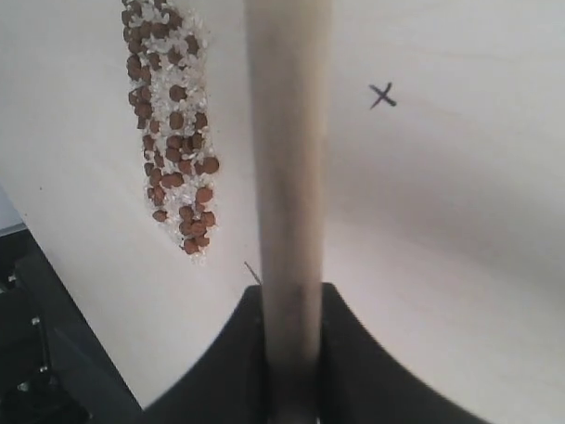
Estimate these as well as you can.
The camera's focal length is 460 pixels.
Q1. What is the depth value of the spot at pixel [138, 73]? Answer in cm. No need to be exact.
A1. 23 cm

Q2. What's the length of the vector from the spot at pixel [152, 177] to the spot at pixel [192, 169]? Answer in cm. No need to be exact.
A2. 4 cm

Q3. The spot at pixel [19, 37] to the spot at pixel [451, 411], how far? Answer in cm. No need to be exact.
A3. 43 cm

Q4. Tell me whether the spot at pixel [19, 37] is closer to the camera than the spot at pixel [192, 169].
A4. no

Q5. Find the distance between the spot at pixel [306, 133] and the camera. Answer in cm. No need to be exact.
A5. 7 cm

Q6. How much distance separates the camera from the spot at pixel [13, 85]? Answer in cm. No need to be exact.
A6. 43 cm

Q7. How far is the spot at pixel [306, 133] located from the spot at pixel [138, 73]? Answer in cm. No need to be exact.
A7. 19 cm

